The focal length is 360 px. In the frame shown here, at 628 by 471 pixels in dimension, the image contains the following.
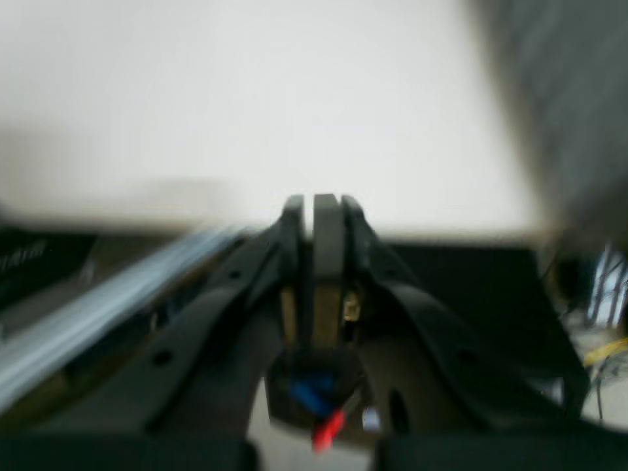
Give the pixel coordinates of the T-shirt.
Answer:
(613, 98)

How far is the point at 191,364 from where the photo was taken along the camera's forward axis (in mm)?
60

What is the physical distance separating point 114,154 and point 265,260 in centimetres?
17.7

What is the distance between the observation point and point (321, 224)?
9.9 cm

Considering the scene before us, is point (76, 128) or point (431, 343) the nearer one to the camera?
point (431, 343)

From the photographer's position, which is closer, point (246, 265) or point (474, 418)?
point (474, 418)

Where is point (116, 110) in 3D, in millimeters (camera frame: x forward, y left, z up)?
(206, 114, 72)

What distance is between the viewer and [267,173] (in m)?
0.182

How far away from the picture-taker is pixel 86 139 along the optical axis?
0.222m

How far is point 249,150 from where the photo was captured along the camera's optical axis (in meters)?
0.182

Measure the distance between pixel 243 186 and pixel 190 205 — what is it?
0.129ft

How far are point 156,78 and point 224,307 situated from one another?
0.165 meters

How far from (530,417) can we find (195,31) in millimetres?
195

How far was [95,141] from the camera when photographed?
22.0cm

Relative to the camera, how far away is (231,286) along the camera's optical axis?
0.081 metres

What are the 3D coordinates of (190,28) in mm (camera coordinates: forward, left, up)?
(173, 59, 100)

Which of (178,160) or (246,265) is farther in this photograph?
(178,160)

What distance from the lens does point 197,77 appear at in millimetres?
180
